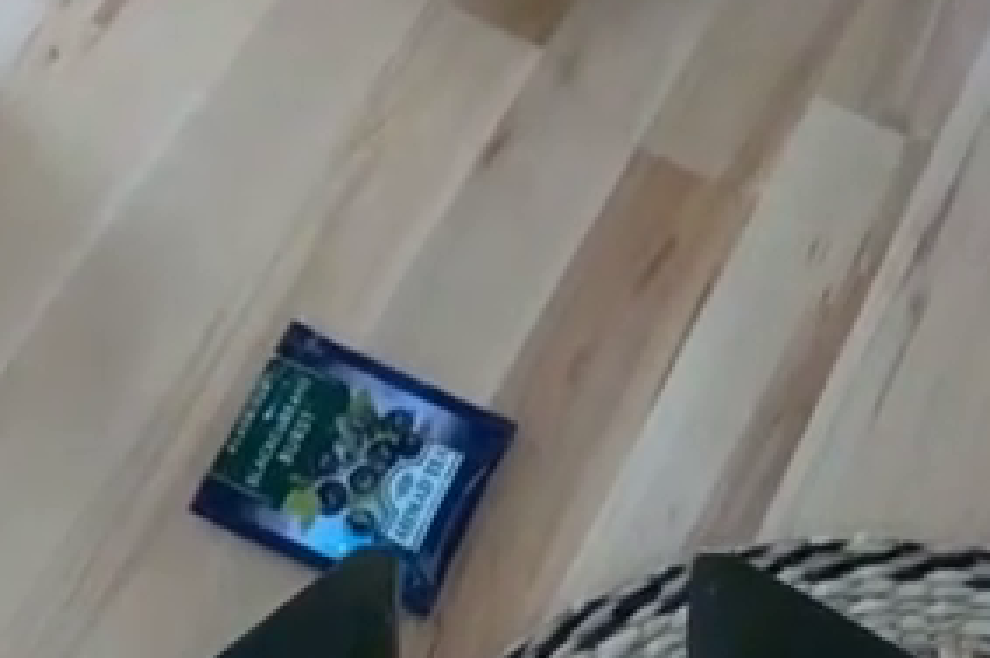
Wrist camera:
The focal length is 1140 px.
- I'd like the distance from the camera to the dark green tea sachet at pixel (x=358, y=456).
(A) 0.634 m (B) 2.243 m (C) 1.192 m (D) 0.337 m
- D
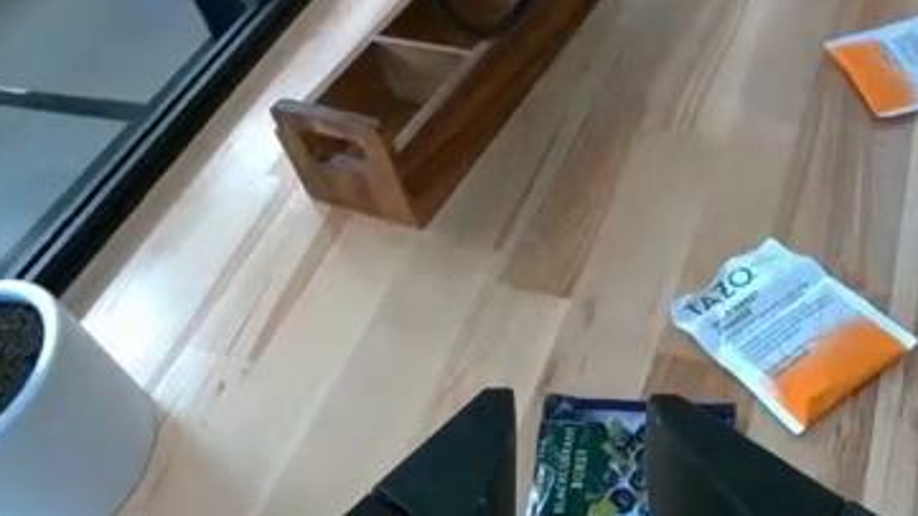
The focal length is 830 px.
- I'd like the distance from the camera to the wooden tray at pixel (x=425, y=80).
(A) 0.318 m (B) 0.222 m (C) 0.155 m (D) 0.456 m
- D
